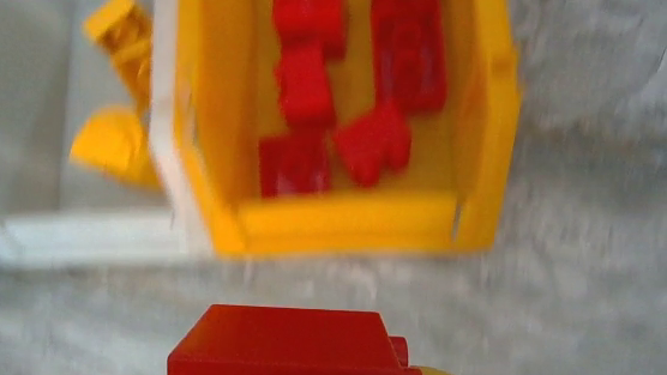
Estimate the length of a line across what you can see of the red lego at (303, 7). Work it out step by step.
True span ≈ 3.3 cm
Opposite edges: (274, 7), (346, 7)
Span in the image = 346 - 274 = 72 px
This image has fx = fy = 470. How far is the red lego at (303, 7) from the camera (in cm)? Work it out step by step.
Distance = focal length × true span / span in the image = 470 × 3.3 / 72 = 21.5 cm
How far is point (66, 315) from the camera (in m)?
0.264
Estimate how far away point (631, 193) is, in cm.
20.9
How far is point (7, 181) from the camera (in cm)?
23.8
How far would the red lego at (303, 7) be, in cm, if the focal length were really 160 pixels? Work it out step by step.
Distance = focal length × true span / span in the image = 160 × 3.3 / 72 = 7.3 cm
